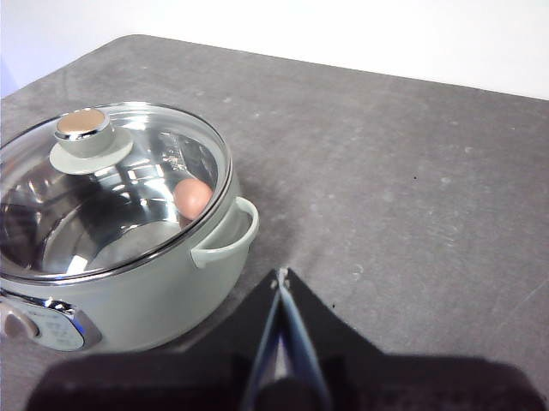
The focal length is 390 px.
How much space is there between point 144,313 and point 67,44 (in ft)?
3.54

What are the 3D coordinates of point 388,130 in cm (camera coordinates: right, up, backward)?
(17.1, 11.9, -62.2)

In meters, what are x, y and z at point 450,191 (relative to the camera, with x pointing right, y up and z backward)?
(0.224, 0.017, -0.514)

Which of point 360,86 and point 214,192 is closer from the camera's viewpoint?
point 214,192

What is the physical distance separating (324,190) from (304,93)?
0.27 metres

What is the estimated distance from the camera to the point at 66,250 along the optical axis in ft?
1.39

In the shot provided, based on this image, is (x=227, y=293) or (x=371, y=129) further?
(x=371, y=129)

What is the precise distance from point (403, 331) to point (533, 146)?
0.38 meters

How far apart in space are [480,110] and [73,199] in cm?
62.2

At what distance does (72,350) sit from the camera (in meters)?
0.33

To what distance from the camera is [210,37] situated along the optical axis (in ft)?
2.96

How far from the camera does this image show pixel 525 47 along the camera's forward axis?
0.63 metres

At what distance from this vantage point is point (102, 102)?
0.74m

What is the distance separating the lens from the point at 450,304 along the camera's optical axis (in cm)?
39.8

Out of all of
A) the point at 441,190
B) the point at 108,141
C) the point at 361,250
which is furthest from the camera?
the point at 441,190

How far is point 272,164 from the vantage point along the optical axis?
578mm

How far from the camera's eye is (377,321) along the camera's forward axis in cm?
38.9

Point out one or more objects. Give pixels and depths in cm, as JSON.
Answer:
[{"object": "side-handle", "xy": [227, 235], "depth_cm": 34.6}]
